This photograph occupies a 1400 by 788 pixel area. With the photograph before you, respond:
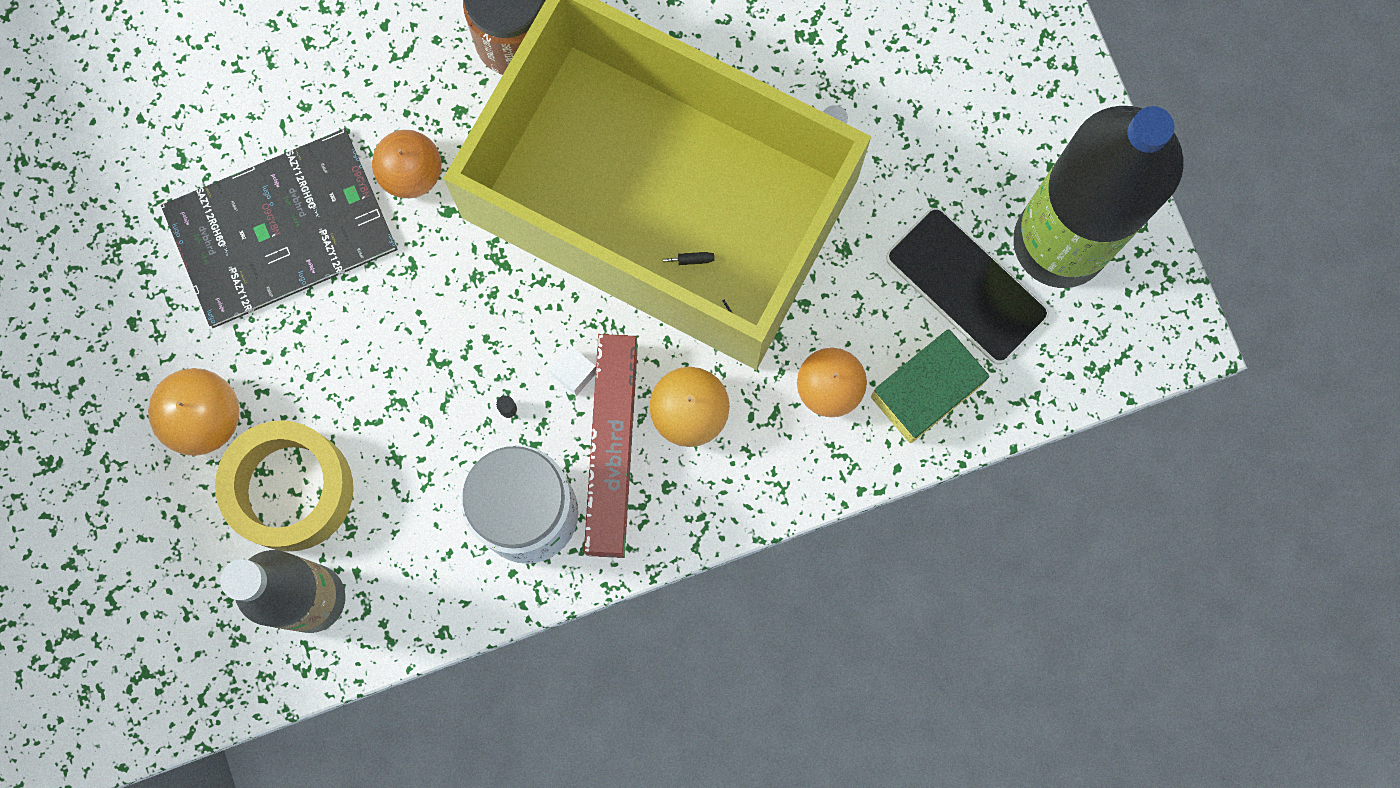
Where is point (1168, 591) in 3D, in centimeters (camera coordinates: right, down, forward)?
(65.0, 27.4, 234.7)

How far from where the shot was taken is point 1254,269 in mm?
2430

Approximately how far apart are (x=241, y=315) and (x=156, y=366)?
87 mm

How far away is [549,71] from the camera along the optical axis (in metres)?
1.522

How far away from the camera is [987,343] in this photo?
4.930 feet

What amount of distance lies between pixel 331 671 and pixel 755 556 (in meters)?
0.980

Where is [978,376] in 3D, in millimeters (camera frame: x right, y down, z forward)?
(242, -15, 1466)

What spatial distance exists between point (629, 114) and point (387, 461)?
383 millimetres

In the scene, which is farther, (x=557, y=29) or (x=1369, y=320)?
(x=1369, y=320)

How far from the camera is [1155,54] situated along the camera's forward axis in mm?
2488

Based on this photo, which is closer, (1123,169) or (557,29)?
(1123,169)

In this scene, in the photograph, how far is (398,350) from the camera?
1.508m

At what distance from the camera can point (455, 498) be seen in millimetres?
1485

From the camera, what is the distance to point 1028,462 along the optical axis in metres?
2.379

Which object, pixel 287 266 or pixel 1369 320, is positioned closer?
pixel 287 266

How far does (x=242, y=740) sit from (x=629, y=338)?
478mm

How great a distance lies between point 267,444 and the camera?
1.457m
